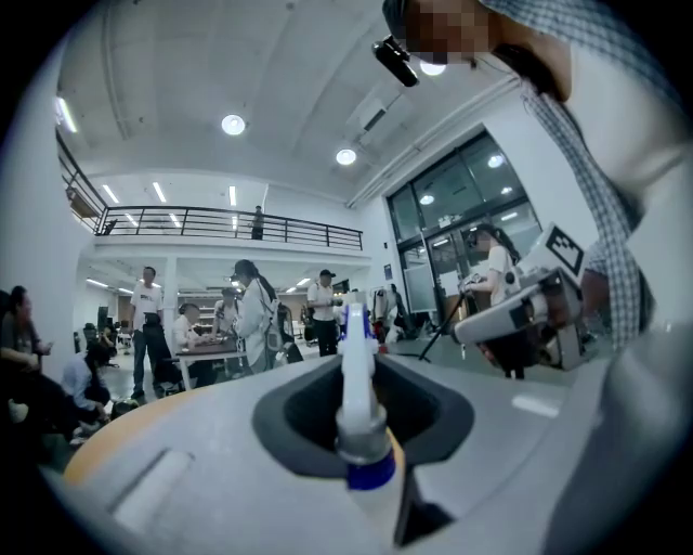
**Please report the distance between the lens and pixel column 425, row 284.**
The range from the camera to pixel column 425, row 284 is 10.6 feet.

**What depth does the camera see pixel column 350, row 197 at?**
Pixel column 350, row 197 appears at a camera distance of 14.0 feet.

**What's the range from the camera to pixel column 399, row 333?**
The depth of pixel column 399, row 333 is 10.5 feet.

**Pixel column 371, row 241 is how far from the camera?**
Seen from the camera, pixel column 371, row 241 lies at a depth of 13.5 feet.

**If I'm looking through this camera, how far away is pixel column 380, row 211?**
Pixel column 380, row 211 sits 12.6 feet from the camera.

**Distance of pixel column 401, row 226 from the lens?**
In camera coordinates, pixel column 401, row 226 has a depth of 12.2 feet.

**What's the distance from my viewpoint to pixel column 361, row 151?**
The camera sees pixel column 361, row 151 at a depth of 10.6 feet.

